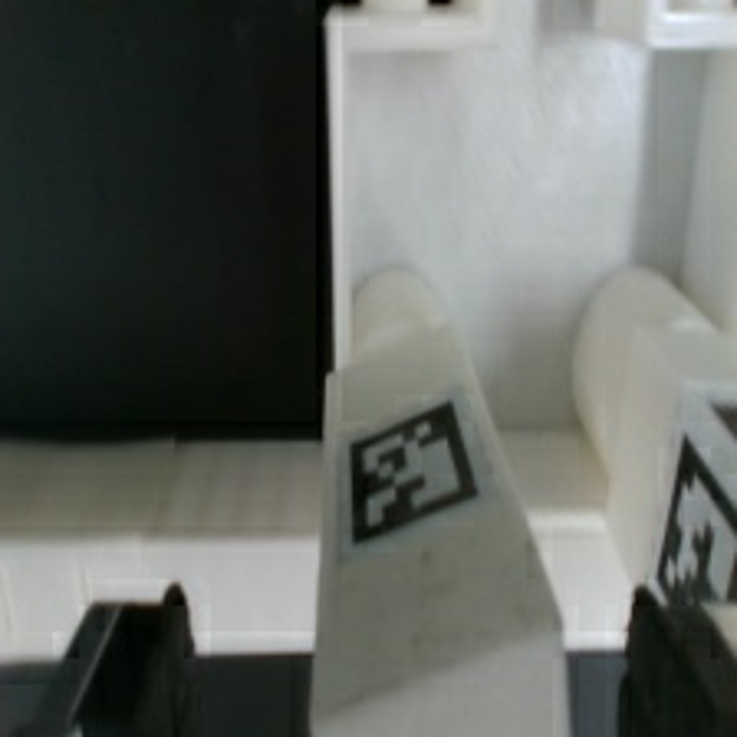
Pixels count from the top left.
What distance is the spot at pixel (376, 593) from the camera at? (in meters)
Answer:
0.075 meters.
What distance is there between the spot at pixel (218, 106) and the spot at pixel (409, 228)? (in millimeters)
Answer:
53 millimeters.
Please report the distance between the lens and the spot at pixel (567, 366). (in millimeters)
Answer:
153 millimeters.
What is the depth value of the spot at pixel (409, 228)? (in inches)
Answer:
5.6 inches.
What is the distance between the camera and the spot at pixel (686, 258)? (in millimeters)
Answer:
147 millimeters.
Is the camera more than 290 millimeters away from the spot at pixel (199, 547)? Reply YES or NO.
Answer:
NO.
